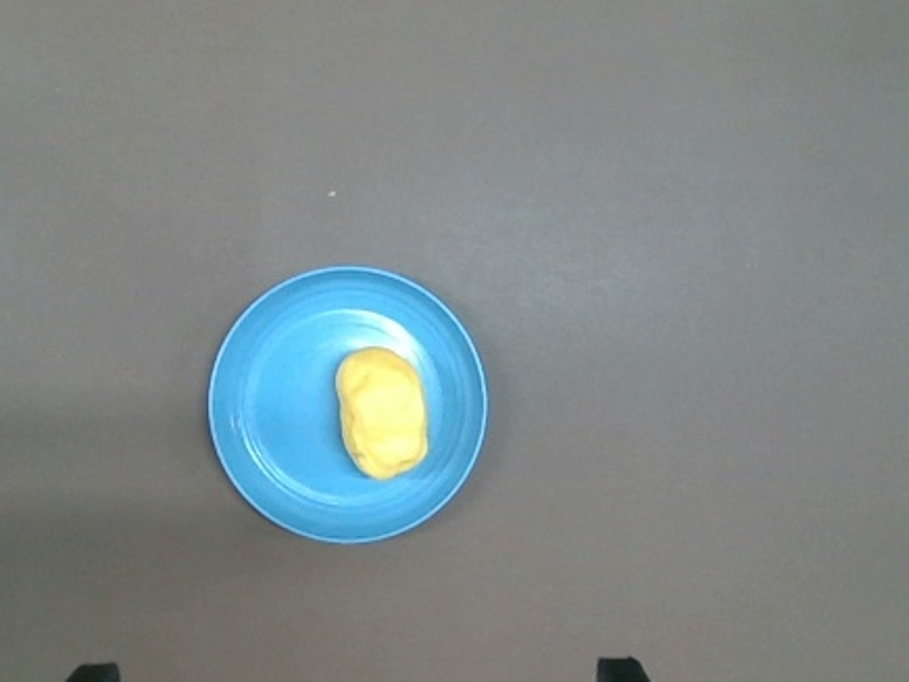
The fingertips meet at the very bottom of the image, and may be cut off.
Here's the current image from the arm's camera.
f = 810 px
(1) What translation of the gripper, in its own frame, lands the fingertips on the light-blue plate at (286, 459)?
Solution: left 0.08 m; down 0.05 m; forward 0.43 m
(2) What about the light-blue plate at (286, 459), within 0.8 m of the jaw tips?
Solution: yep
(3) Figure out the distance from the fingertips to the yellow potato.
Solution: 0.39 m
